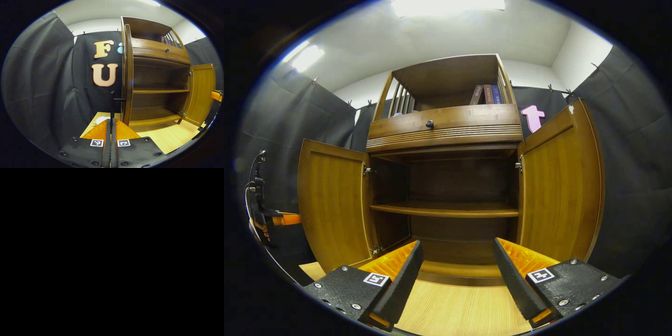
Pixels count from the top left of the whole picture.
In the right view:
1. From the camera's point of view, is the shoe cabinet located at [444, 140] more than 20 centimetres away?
yes
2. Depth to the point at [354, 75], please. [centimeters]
~192.3 centimetres
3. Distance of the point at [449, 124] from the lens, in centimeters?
~46.6 centimetres
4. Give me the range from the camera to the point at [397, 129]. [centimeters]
~51.6 centimetres
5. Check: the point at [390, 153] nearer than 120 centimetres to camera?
yes
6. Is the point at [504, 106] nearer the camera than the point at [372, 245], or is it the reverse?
the point at [504, 106]
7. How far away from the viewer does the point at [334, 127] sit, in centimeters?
~95.0 centimetres
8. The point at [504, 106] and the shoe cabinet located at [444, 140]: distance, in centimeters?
~24.1 centimetres
